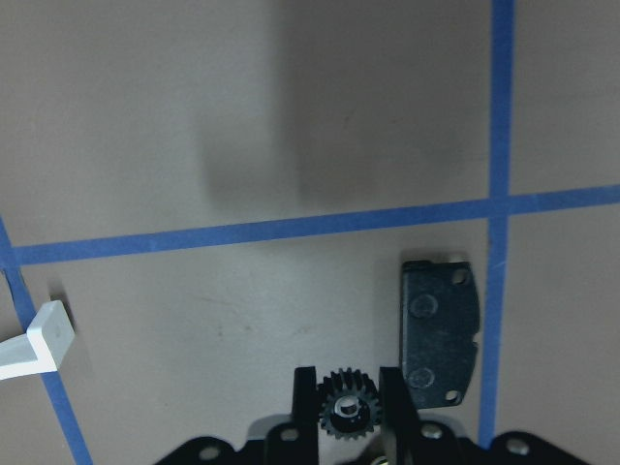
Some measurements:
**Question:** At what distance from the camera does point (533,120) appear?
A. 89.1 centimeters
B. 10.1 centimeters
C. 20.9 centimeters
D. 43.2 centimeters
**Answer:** C

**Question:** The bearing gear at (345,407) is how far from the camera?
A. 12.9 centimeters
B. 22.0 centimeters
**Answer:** A

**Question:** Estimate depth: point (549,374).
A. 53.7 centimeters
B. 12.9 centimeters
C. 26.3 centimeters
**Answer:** C

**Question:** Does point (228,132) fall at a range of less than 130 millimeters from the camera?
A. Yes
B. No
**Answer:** B

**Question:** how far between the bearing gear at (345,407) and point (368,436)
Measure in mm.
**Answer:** 16 millimeters

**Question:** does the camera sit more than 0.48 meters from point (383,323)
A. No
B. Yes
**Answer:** A

